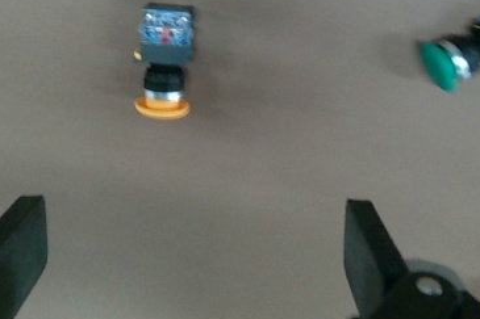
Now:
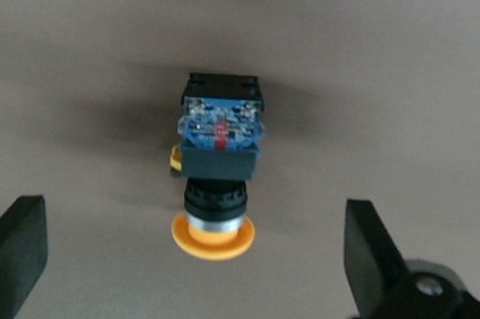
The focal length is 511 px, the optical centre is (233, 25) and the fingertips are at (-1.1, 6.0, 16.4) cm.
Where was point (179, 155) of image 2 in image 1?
[139, 49]
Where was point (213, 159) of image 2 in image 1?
[161, 50]
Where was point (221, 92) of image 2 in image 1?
[166, 8]
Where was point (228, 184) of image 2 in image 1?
[170, 68]
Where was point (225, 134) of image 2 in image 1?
[168, 33]
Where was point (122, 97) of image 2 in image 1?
[105, 18]
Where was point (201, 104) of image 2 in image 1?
[153, 13]
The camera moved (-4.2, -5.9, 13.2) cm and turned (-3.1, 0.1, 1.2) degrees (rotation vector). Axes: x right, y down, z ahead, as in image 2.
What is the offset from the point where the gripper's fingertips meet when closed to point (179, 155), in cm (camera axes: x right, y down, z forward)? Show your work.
Same point in image 1: (139, 49)
Lens distortion: small
Without the rotation = (139, 49) rotated by (3.1, -0.1, -1.2) degrees = (138, 23)
Parallax in y = 23 - 155 = -132 px
Pixels from centre = 23 - 25 = -2 px
Depth = (focal length * move down - pixels from centre * move ahead) / parallax = (511 * (-5.9) - (-2) * 13.2) / (-132) = (-3014.9 - (-26.4)) / (-132) = -2988.5 / (-132) = 22.6 cm
Right of the camera = (x - centre x) * depth / focal length = (179 - 233) * 22.6 / 511 = -2.4 cm
Down from the camera = (y - centre y) * depth / focal length = (155 - 25) * 22.6 / 511 = 5.7 cm
From the fingertips = (right, down, depth) - fingertips = (-2.4, 5.7, 22.6) - (-1.1, 6.0, 16.4) = (-1.3, -0.3, 6.2) cm
Would closing now pinch that exact spot? no
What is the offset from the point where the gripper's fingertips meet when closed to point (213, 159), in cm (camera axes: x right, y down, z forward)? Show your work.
Same point in image 1: (161, 50)
Lens distortion: small
Without the rotation = (161, 50) rotated by (3.1, -0.1, -1.2) degrees = (160, 24)
Parallax in y = 24 - 159 = -135 px
Pixels from centre = 24 - 25 = -1 px
Depth = (focal length * move down - pixels from centre * move ahead) / parallax = (511 * (-5.9) - (-1) * 13.2) / (-135) = (-3014.9 - (-13.2)) / (-135) = -3001.7 / (-135) = 22.2 cm
Right of the camera = (x - centre x) * depth / focal length = (213 - 233) * 22.2 / 511 = -0.9 cm
Down from the camera = (y - centre y) * depth / focal length = (159 - 25) * 22.2 / 511 = 5.8 cm
From the fingertips = (right, down, depth) - fingertips = (-0.9, 5.8, 22.2) - (-1.1, 6.0, 16.4) = (0.2, -0.2, 5.8) cm
Would closing now pinch that exact spot? no
